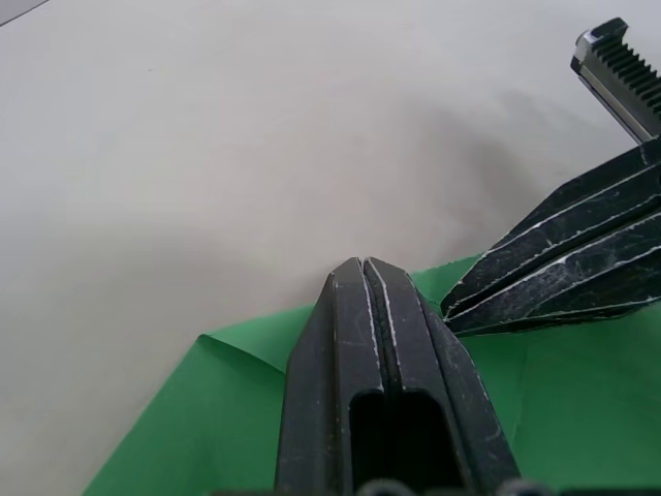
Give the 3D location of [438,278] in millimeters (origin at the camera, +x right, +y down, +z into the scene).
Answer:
(28, 8, 107)

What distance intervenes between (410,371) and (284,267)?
0.05 m

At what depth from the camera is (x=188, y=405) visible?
83 mm

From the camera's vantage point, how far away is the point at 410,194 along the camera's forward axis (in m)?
0.12

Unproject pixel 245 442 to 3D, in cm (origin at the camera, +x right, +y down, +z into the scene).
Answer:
(-1.7, 3.9, 8.0)

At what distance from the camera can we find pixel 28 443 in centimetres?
7.6

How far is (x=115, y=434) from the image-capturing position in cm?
7.9

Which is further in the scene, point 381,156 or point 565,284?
point 381,156

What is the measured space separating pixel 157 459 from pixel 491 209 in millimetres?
109

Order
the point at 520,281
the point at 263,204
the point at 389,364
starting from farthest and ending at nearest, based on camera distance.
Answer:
1. the point at 263,204
2. the point at 520,281
3. the point at 389,364

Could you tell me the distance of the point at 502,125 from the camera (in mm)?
148

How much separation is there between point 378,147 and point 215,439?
0.315ft

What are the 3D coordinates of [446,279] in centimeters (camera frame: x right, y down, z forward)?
(3.0, 0.8, 10.7)

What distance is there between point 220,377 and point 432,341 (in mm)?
46

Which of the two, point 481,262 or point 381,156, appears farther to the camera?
point 381,156

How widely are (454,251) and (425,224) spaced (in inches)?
0.46

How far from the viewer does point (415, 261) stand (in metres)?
0.11

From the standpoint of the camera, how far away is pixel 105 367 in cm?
8.5

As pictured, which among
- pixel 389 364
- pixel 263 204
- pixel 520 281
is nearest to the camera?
pixel 389 364

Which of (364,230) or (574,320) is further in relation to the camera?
(364,230)

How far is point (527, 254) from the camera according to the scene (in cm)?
8.6

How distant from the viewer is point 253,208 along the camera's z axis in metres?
0.11

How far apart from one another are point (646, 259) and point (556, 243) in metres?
0.02
